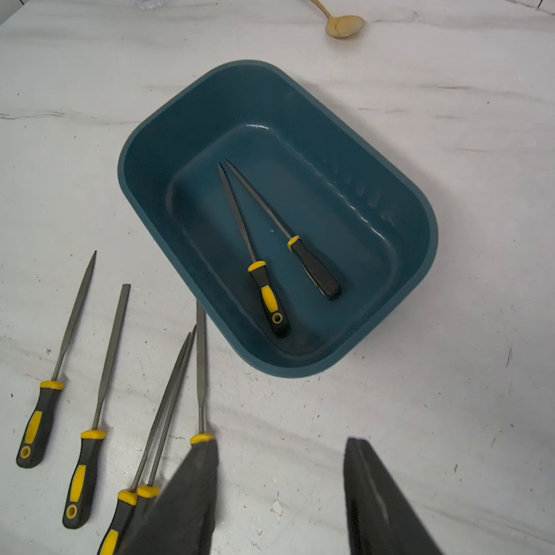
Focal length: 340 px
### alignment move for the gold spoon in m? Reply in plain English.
Pointing the fingers straight at the gold spoon calls for a shift of 0.06 meters right and 0.14 meters up.

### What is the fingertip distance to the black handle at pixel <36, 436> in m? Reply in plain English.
Measured from the fingertips, the black handle at pixel <36, 436> is 0.27 meters away.

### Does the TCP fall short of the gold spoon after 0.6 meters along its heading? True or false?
False

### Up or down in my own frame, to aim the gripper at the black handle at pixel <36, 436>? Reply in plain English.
In gripper coordinates, pointing straight at the black handle at pixel <36, 436> requires the gripper to move down.

